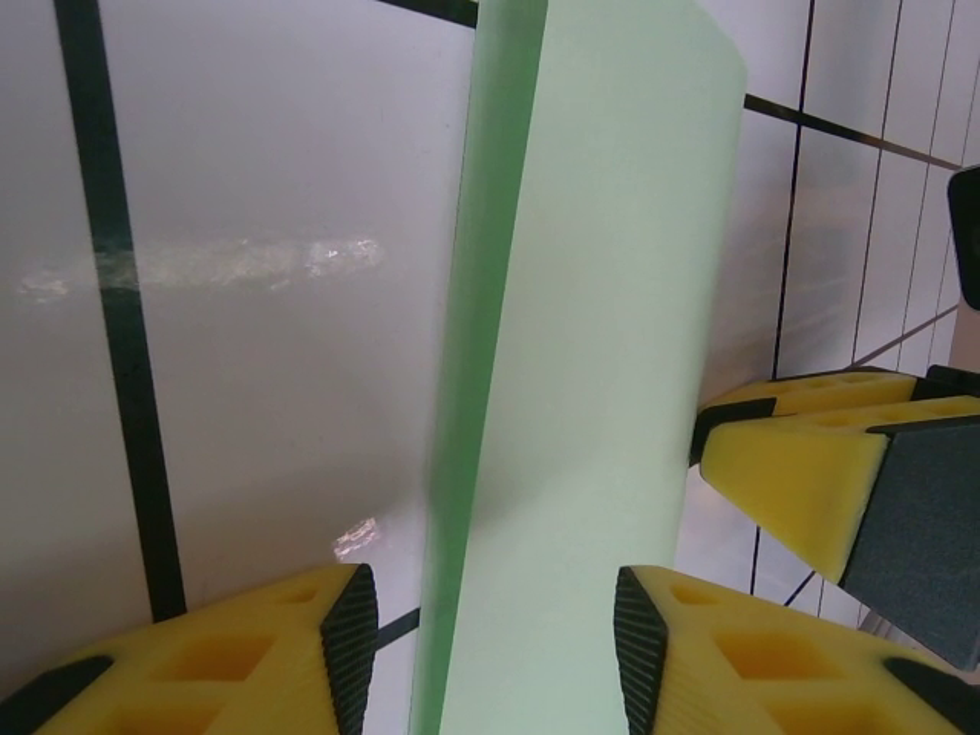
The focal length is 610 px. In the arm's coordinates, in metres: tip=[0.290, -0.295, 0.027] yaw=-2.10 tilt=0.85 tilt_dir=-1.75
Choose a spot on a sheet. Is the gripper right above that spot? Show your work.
Sheet: at (596, 385)
Spot straight below the gripper: (422, 553)
Gap right in the picture ≈ 0.047 m
Gap up in the picture ≈ 0.023 m
Picture right, in the arm's axes = (cos(yaw), sin(yaw)) = (cos(-2.10), sin(-2.10)) = (-0.505, -0.863)
Picture up, in the arm's axes = (-sin(yaw), cos(yaw)) = (0.863, -0.505)
Move = gap right · picture right + gap up · picture up = 0.047 · (-0.505, -0.863) + 0.023 · (0.863, -0.505) = (-0.004, -0.052) m
Goal = tip + move = (0.290, -0.295) + (-0.004, -0.052) = (0.286, -0.347) m
Distance to move = √((-0.004)² + (-0.052)²) = 0.052 m
Lined up (within 0.02 m)? 0.052 ≥ 0.02, so no
